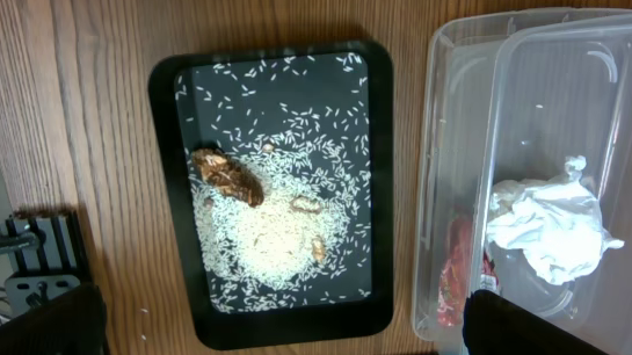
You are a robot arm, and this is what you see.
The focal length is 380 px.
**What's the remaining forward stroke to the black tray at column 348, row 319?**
About 8.5 inches

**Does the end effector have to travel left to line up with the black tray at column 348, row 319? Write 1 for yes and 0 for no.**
0

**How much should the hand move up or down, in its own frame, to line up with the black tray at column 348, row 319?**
Down 9.5 inches

